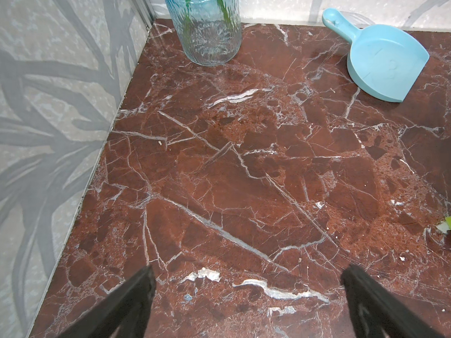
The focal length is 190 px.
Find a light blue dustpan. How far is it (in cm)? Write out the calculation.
Position in the image: (388, 58)
Opposite edges: (324, 24), (415, 80)
Span in the image = sqrt((415 - 324)**2 + (80 - 24)**2) = 107 px
Actual span ~ 19.3 cm
Distance from the camera = focal length * actual span / span in the image = 190 * 19.3 / 107 = 34.3 cm
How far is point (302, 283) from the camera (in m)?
0.252
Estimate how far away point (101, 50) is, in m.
0.366
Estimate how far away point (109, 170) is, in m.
0.317
